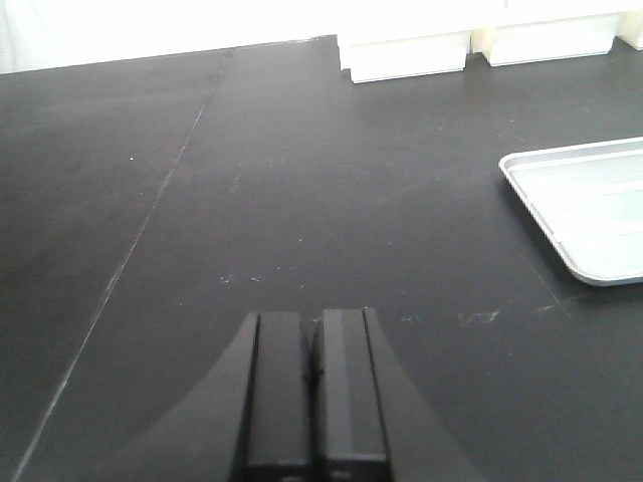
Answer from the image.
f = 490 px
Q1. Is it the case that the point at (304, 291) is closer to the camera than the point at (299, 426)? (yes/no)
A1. No

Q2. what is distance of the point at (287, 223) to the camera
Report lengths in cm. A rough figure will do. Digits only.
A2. 38

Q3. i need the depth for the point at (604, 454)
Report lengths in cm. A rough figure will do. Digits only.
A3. 21

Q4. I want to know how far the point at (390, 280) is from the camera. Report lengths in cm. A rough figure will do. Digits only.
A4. 31

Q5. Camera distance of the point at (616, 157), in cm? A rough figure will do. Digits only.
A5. 38

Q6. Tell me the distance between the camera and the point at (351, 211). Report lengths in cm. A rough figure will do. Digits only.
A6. 38

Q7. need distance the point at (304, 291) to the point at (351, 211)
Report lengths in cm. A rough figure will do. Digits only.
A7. 9

